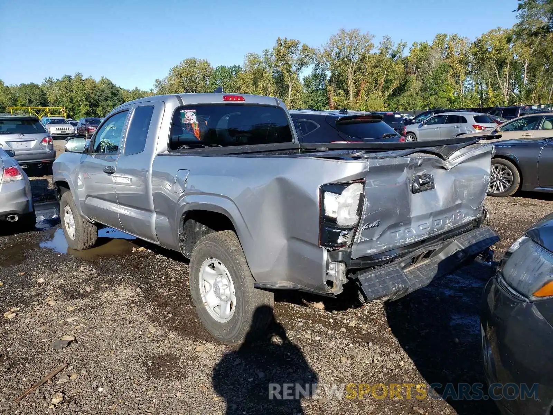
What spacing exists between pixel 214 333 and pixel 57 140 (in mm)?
33823

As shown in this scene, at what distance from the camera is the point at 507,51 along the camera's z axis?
3944 centimetres

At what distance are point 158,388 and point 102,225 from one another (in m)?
3.21

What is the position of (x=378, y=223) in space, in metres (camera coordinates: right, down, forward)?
(0.66, 0.11, 2.69)

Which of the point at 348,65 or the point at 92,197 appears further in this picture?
the point at 348,65

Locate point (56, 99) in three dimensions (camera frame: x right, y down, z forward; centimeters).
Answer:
(-3257, -1596, 6216)

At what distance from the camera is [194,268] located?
3492mm

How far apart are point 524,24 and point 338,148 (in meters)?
26.8

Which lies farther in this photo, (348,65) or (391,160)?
(348,65)

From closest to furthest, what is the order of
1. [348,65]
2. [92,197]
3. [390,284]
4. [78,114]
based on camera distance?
1. [390,284]
2. [92,197]
3. [348,65]
4. [78,114]

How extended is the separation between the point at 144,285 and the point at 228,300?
1.68 metres

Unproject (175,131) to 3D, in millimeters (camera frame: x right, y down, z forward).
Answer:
(-950, -718, 3951)

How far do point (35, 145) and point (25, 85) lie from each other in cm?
7368

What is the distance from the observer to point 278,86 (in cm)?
5312

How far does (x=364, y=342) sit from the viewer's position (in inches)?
130

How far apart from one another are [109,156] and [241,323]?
8.48 feet

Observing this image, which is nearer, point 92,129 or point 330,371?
point 330,371

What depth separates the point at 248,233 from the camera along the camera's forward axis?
9.50ft

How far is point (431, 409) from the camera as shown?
2.55 meters

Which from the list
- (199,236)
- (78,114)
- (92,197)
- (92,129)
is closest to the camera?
(199,236)

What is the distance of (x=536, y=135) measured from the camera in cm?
1180

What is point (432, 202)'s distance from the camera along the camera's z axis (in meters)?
3.07

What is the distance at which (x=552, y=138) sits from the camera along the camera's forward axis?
7.89m
